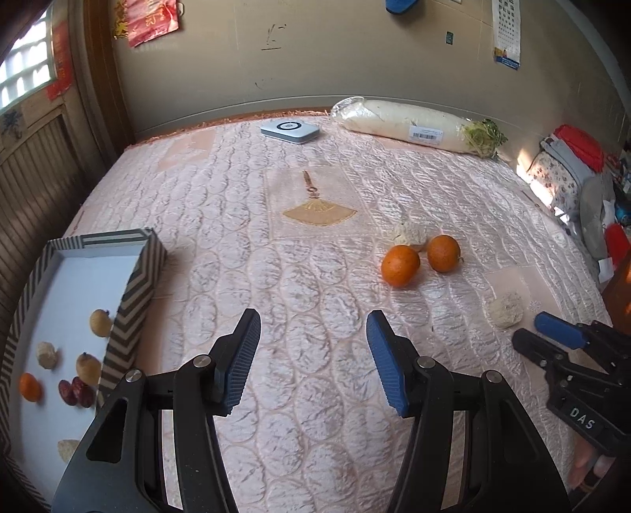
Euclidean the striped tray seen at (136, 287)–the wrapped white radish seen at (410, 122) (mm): 426
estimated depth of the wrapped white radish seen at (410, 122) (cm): 33.0
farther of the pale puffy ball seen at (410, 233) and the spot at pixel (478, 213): spot at pixel (478, 213)
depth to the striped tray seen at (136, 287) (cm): 15.7
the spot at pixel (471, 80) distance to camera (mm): 554
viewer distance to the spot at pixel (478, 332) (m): 0.161
